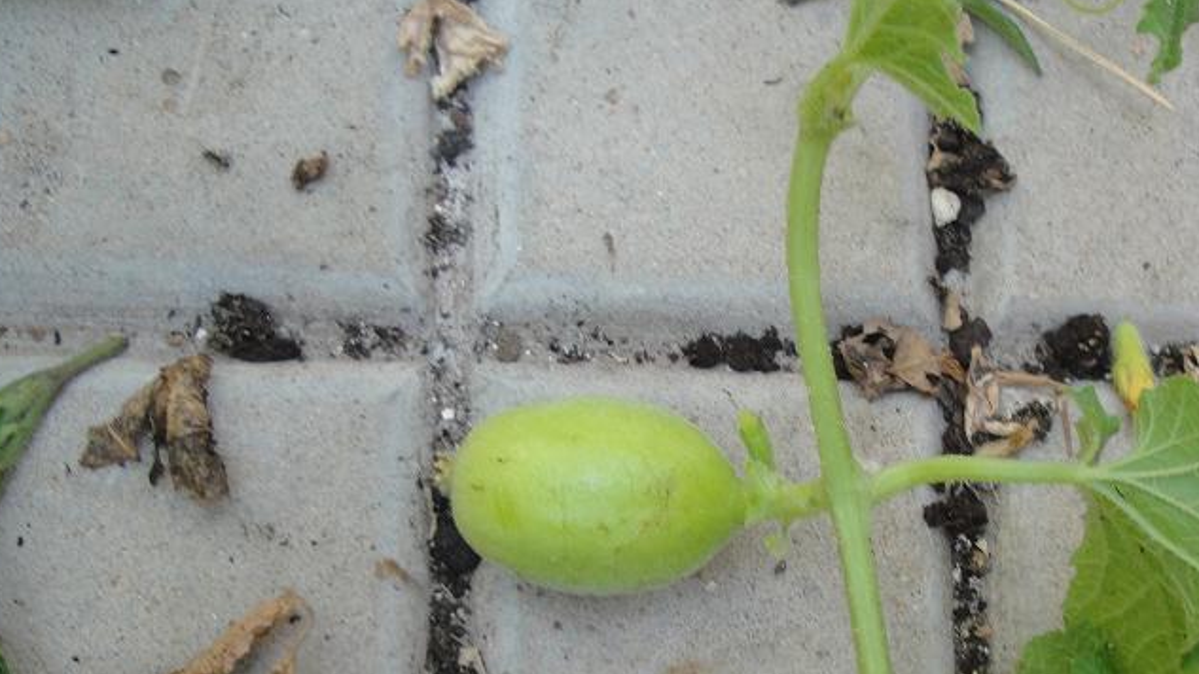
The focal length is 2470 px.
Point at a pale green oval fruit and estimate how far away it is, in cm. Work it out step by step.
Position in the image: (595, 496)
Opposite edges: (451, 485), (747, 508)
Apparent size = sqrt((747 - 451)**2 + (508 - 485)**2) = 297 px
Physical size ~ 5.5 cm
Distance = focal length * physical size / apparent size = 2470 * 5.5 / 297 = 45.7 cm
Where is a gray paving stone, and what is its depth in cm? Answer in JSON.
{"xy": [158, 614], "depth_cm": 49.5}
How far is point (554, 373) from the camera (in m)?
0.508
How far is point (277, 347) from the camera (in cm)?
50.4
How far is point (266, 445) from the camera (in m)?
0.501
